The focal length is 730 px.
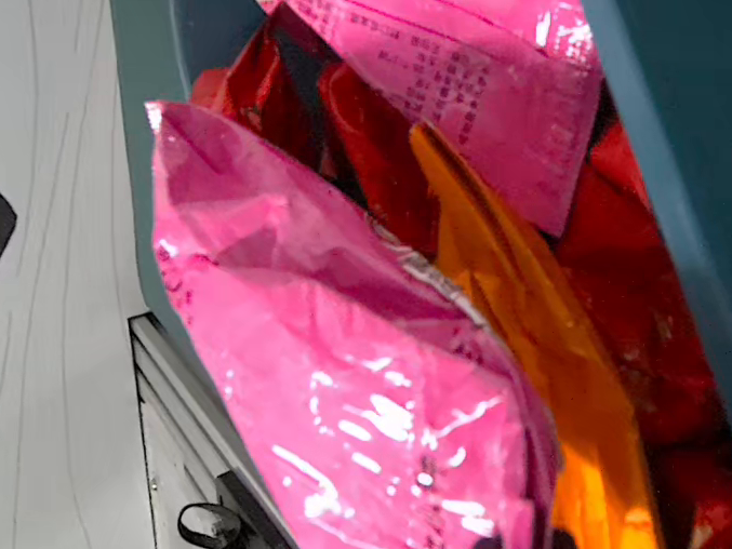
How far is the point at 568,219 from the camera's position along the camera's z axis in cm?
13.8

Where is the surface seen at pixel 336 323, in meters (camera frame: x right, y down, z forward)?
(-0.003, 0.006, 0.107)

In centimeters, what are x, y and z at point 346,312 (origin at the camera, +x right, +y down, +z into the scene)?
(-0.2, 0.4, 10.6)

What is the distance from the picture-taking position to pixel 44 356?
66.2cm

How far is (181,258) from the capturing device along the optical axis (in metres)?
0.128

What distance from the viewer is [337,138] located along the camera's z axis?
0.577ft

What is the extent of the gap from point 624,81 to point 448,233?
0.056 meters

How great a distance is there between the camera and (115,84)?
0.598 m

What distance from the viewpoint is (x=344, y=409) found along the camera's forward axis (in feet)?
0.351

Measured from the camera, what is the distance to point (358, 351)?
104mm

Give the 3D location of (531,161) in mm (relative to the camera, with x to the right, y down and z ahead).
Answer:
(33, -21, 137)

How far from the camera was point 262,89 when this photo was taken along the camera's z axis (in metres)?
0.181

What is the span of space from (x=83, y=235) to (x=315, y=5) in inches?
20.56

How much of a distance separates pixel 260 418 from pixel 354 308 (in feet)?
0.093

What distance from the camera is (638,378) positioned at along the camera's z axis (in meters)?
0.132
